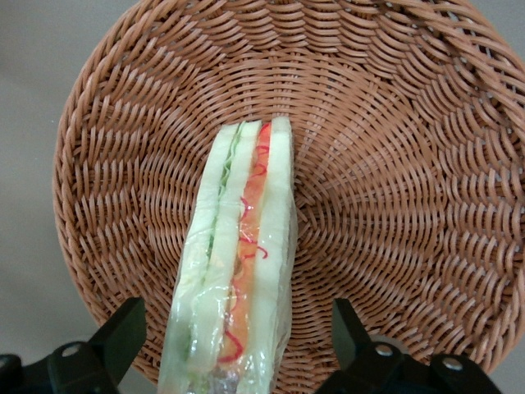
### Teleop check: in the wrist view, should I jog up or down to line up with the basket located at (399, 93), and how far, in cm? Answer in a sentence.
In the gripper frame, the vertical correction needed to align with the basket located at (399, 93) is 11.2 cm up.

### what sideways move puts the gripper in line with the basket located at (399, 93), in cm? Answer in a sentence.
The lateral offset of the basket located at (399, 93) from the gripper fingertips is 9.6 cm right.

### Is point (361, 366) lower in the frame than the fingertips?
Yes.

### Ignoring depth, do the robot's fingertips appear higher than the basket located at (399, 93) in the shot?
No.

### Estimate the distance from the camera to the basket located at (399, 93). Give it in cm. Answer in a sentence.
The basket located at (399, 93) has a depth from the camera of 19.5 cm.

